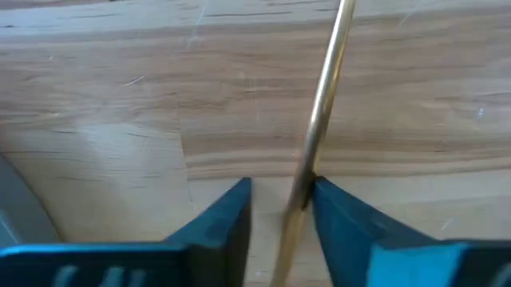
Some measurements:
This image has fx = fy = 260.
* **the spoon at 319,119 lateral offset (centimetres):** right 1
